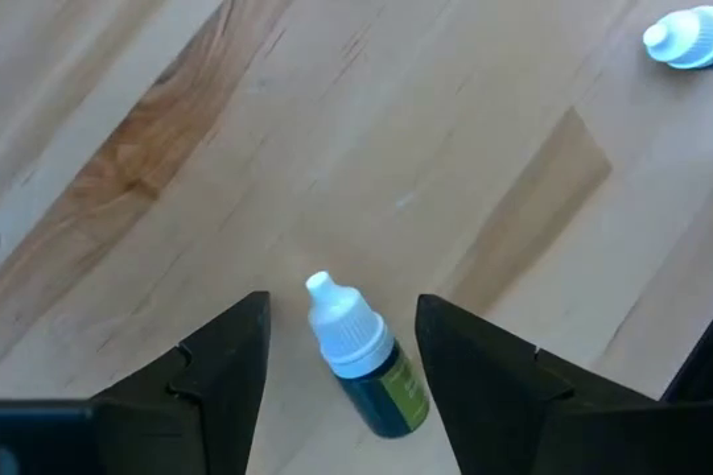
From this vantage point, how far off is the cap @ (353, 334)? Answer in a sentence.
The estimated depth of the cap @ (353, 334) from the camera is 10 centimeters.
